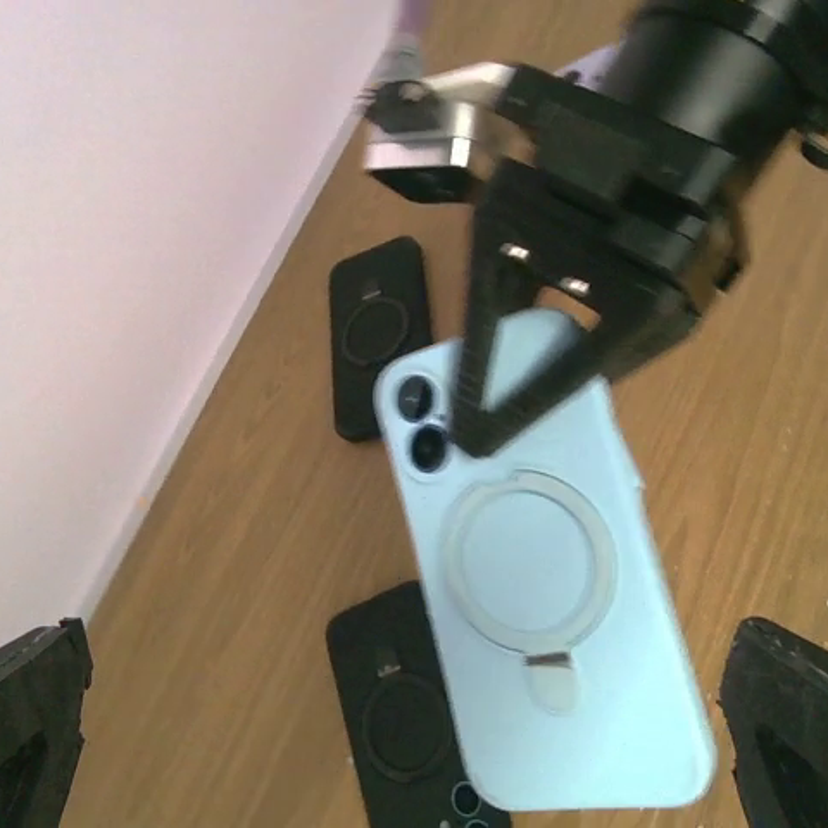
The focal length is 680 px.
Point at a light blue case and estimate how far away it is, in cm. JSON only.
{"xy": [564, 663], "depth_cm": 20.0}
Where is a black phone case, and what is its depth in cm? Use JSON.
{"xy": [382, 323], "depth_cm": 47.6}
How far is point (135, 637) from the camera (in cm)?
49.7
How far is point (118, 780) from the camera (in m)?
0.459
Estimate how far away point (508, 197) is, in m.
0.193
